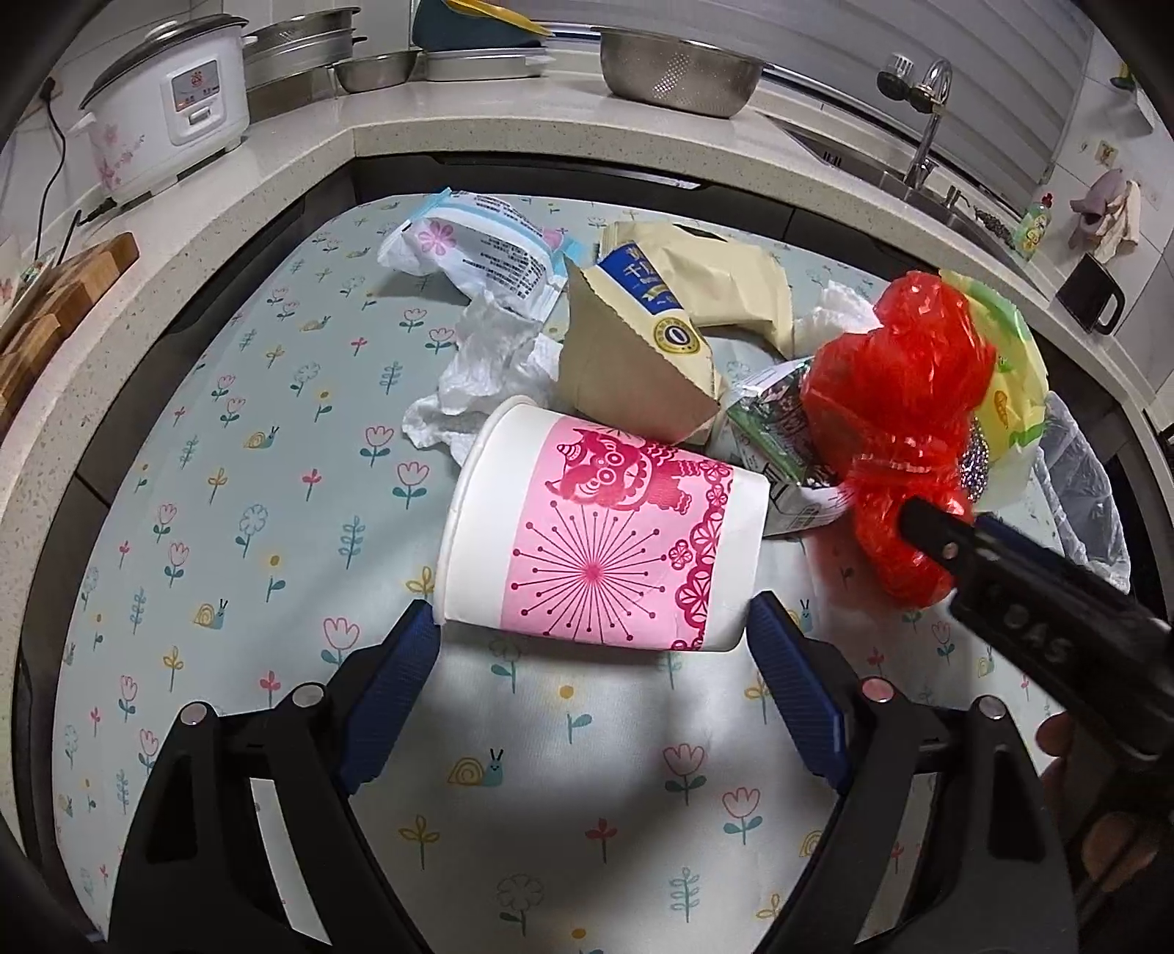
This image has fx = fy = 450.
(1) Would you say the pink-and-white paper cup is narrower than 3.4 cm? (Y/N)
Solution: N
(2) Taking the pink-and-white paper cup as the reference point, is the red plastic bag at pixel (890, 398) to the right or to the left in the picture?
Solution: right
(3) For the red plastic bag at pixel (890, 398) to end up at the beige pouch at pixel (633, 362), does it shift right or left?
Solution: left
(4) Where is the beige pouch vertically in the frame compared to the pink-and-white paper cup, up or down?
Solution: up
